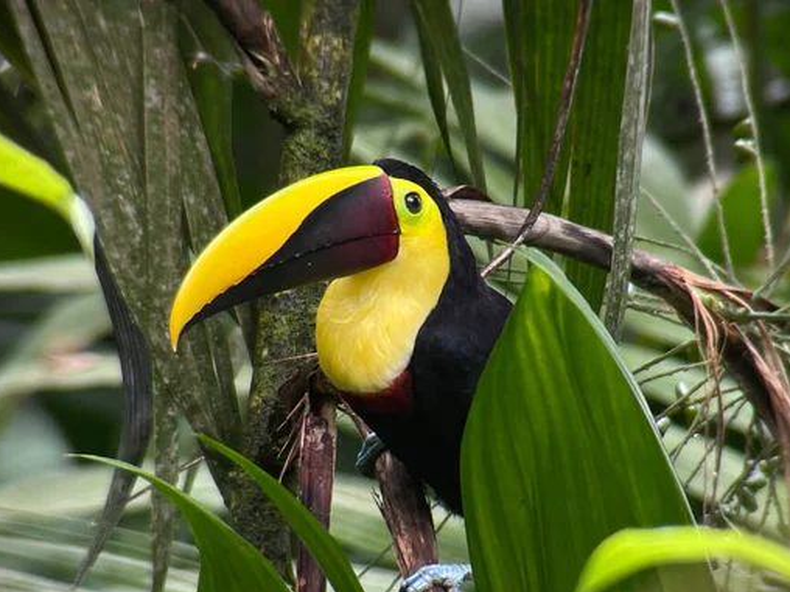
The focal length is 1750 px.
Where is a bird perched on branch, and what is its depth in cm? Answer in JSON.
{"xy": [372, 303], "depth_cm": 131.2}
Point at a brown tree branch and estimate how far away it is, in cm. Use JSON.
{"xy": [681, 300], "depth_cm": 116.1}
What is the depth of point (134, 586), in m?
1.313
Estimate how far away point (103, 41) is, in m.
1.092
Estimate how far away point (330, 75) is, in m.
1.203
